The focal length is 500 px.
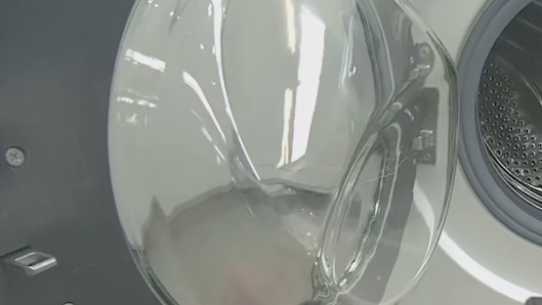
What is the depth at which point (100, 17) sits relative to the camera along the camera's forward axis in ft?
0.825

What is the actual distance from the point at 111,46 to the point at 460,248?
1.552ft

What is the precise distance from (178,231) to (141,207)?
0.023 meters

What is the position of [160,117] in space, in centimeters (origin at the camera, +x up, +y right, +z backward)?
(1.5, -5.0, -27.1)

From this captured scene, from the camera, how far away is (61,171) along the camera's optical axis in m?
0.255

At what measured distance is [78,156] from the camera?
25.9 cm

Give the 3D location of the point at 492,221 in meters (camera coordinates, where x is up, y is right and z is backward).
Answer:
(-0.077, 0.261, -0.563)

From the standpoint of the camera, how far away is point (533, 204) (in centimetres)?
56.6

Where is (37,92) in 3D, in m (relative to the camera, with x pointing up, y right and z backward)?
(0.022, -0.091, -0.242)

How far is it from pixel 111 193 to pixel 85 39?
0.070m

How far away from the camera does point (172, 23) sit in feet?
0.875

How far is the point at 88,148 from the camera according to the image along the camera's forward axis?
0.261 meters

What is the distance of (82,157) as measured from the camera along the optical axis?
0.260m

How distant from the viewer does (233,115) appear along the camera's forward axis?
0.287 metres

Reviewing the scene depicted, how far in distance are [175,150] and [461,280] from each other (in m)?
0.446

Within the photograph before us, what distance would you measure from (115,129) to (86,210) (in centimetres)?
4.0

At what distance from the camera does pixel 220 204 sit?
0.293 meters
